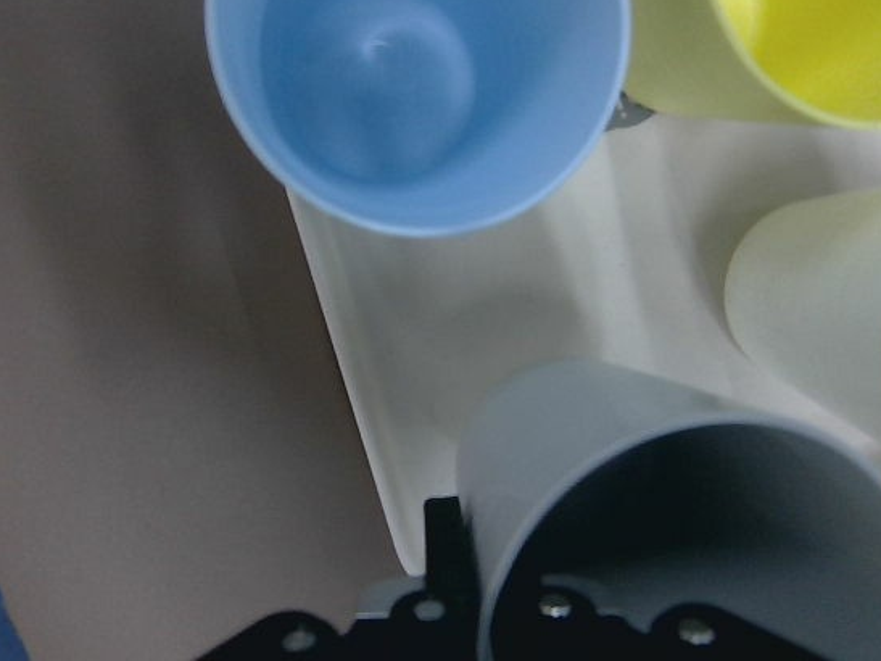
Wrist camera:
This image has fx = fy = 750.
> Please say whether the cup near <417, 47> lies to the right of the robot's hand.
No
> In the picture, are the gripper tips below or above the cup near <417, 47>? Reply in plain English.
The gripper tips appear below the cup near <417, 47> in the picture.
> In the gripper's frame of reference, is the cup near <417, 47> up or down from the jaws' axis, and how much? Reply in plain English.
According to the wrist camera, the cup near <417, 47> sits relative to the claw's center line at 11.5 cm up.
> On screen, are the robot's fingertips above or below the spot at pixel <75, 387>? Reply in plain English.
The robot's fingertips appear below the spot at pixel <75, 387> in the picture.
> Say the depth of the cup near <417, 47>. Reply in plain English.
From the viewpoint of this photo, the cup near <417, 47> is 20.9 cm away.
